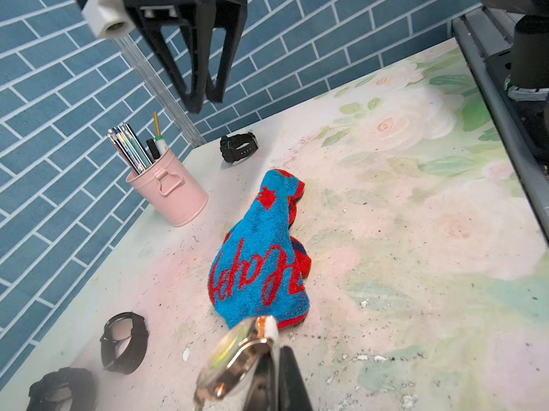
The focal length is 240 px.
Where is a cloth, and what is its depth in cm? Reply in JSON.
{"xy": [261, 267], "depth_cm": 20.7}
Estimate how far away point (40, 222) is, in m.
0.50
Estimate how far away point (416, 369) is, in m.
0.16
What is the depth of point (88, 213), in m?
0.57
